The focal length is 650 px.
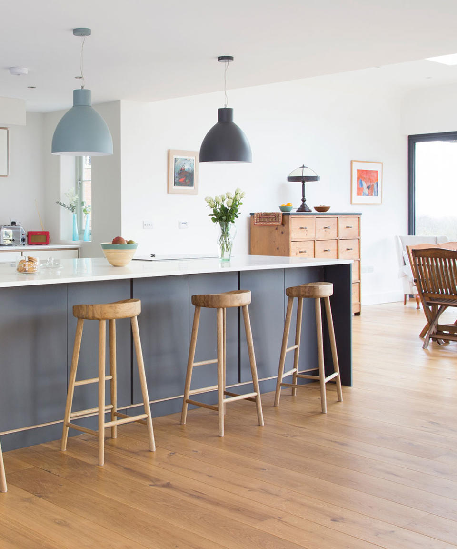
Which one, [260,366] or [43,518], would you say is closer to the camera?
[43,518]

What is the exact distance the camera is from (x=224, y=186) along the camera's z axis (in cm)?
726

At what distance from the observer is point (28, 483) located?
2875 millimetres

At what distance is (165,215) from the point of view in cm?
668

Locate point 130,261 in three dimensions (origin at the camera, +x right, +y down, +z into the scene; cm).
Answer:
(-67, -9, 445)

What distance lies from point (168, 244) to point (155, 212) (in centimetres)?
36

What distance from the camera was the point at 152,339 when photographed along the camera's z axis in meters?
3.88

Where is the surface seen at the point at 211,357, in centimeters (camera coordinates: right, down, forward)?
(-11, 53, 417)

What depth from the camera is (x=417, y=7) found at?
3537mm

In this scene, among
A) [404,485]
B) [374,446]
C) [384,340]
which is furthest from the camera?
[384,340]

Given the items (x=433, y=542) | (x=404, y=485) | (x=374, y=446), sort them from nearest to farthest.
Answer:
1. (x=433, y=542)
2. (x=404, y=485)
3. (x=374, y=446)

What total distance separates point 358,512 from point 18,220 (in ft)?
19.1

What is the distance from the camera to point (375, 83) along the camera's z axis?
877cm

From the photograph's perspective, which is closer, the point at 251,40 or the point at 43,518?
the point at 43,518

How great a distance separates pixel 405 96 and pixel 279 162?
9.24 ft

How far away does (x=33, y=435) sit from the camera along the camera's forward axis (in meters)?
3.40

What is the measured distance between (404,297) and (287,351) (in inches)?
206

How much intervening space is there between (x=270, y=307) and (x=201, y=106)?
10.6ft

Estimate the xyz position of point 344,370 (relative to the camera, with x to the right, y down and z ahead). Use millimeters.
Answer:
(839, 695, 4719)

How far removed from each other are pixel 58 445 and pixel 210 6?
248cm

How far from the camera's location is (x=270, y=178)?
779 centimetres

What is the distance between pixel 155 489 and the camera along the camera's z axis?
279 centimetres

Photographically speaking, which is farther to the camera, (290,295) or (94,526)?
(290,295)
